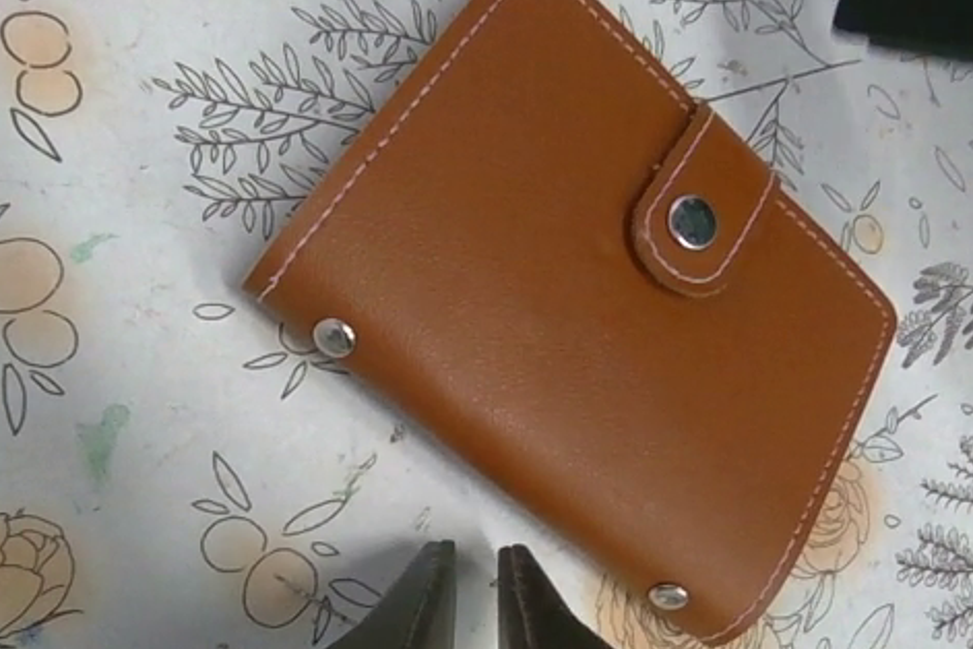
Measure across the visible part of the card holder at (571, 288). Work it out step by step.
True size ≈ 10.4 cm
Edge pixels: (383, 110), (834, 479)
Size in the image = sqrt((834 - 383)^2 + (479 - 110)^2) = 583 px
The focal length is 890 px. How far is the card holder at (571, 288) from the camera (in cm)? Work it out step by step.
Distance from the camera = focal length * true size / size in the image = 890 * 10.4 / 583 = 15.9 cm
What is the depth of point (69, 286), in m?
0.132
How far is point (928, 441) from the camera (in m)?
0.203
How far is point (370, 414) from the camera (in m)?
0.149
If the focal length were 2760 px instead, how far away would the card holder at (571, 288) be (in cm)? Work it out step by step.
Distance from the camera = focal length * true size / size in the image = 2760 * 10.4 / 583 = 49.2 cm
